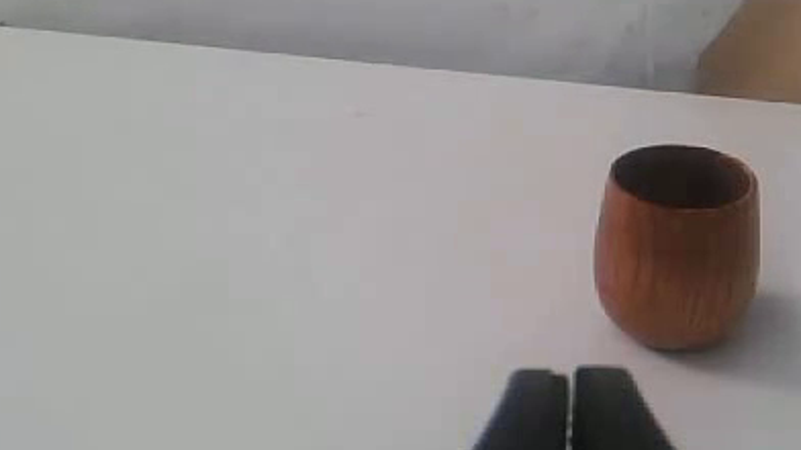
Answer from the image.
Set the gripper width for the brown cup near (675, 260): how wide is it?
7.2 cm

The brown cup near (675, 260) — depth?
42.6 cm

